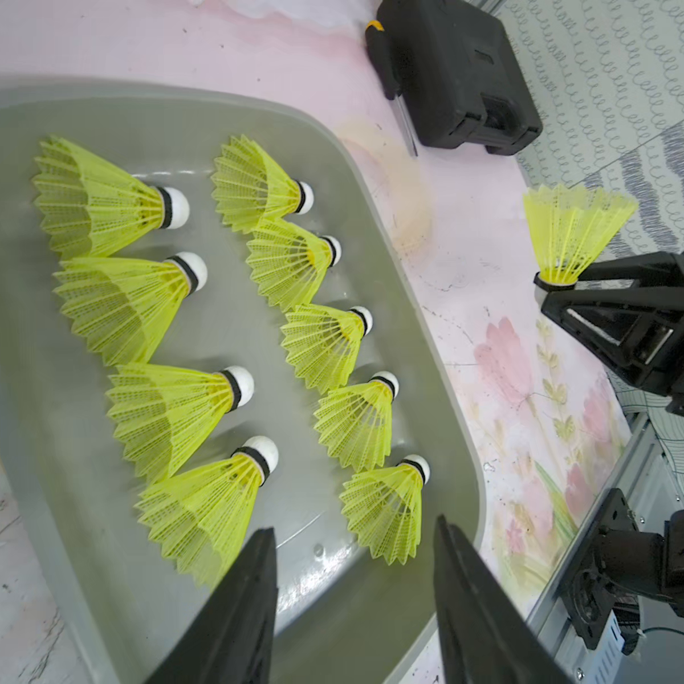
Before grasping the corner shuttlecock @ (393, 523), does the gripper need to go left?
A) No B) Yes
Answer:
A) No
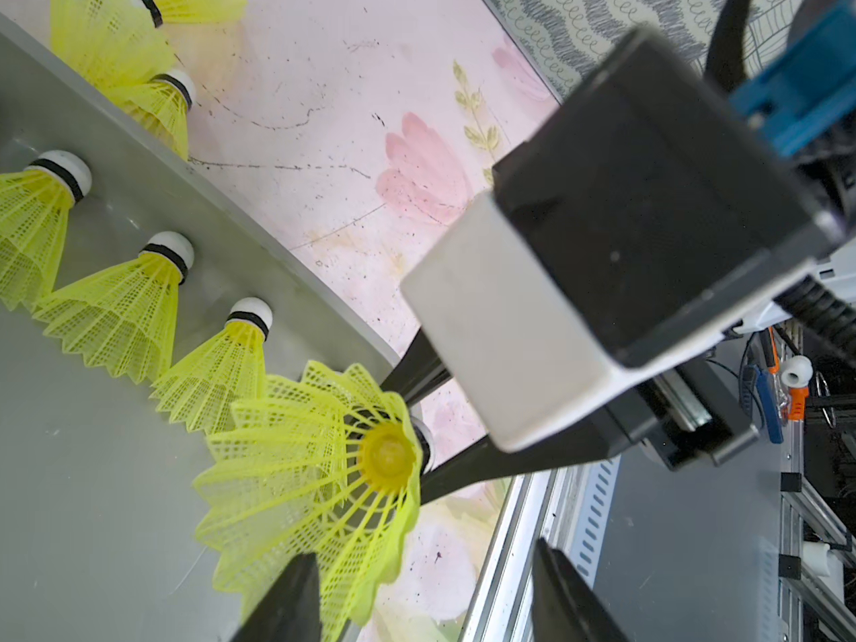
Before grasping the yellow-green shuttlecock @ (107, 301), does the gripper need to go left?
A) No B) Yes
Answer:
B) Yes
